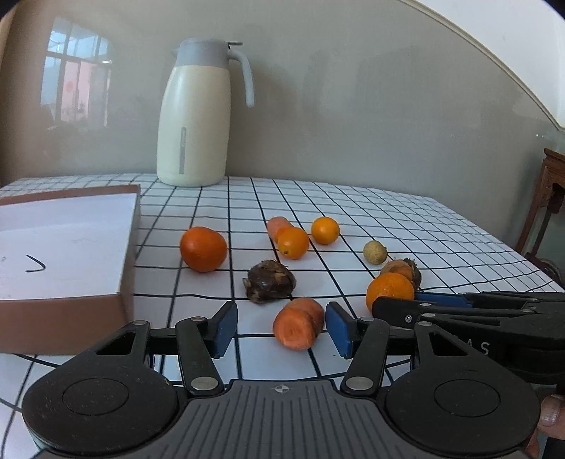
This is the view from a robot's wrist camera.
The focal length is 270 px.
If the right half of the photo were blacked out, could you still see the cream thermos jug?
yes
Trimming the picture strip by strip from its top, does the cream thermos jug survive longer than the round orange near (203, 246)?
no
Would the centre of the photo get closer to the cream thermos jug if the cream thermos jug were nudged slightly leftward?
no
